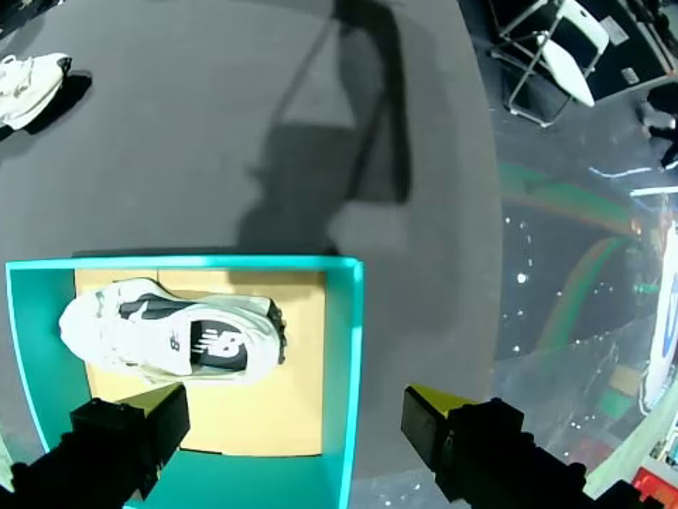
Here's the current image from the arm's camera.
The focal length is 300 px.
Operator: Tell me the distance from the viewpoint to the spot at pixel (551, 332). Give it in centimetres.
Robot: 139
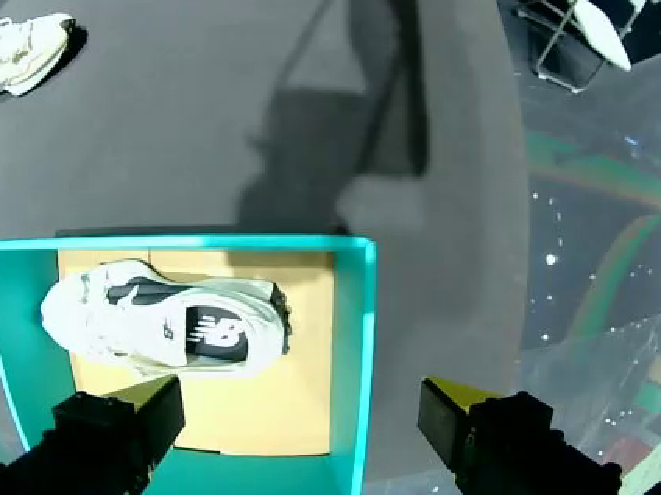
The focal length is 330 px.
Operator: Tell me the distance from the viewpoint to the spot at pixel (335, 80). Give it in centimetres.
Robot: 37
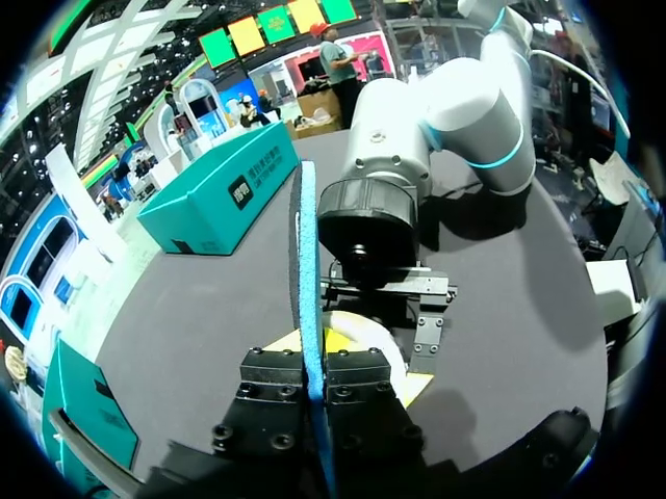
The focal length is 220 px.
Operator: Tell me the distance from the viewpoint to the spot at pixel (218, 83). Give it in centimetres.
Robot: 438
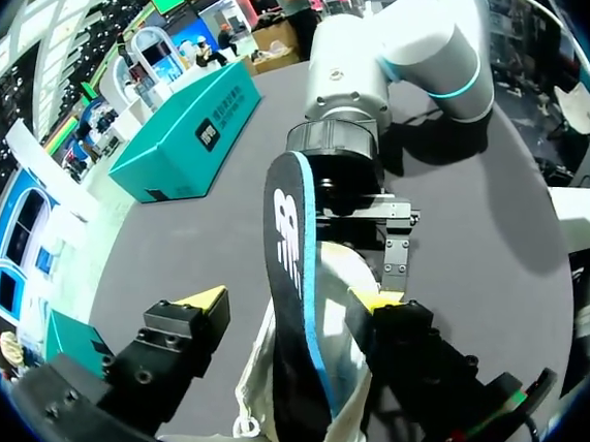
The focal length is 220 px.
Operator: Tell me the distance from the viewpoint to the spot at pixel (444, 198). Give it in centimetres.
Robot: 23
